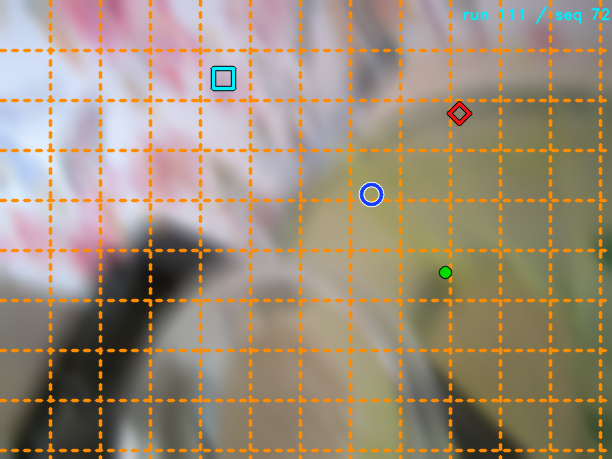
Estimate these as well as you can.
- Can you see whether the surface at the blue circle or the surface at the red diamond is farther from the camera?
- the surface at the blue circle
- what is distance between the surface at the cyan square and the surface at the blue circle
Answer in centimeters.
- 40.3cm
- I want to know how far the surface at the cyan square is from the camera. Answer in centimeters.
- 45.7cm
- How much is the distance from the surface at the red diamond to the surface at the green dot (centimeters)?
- 20.5cm
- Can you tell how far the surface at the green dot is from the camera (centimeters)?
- 30.9cm
